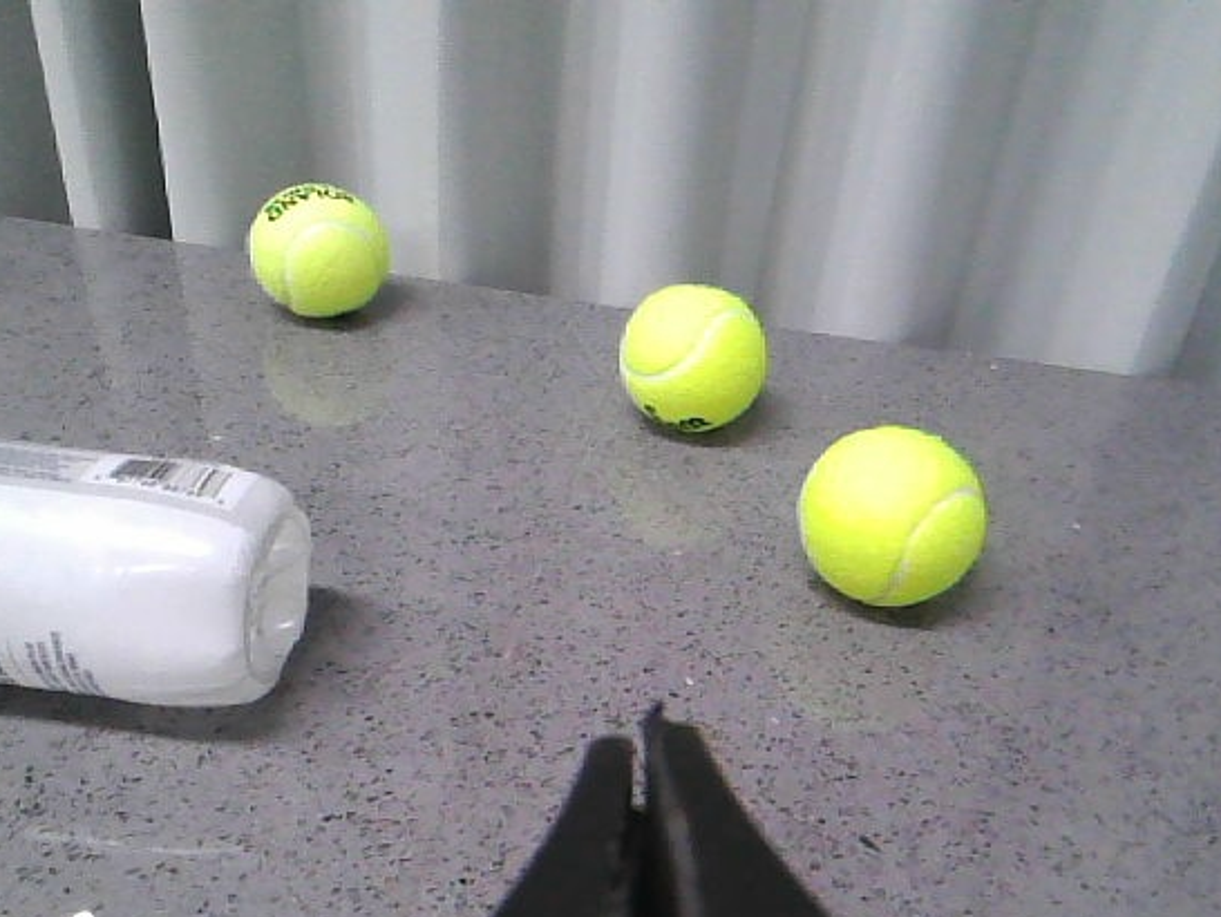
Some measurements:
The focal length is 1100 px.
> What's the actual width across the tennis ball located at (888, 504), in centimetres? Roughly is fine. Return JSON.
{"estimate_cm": 7}
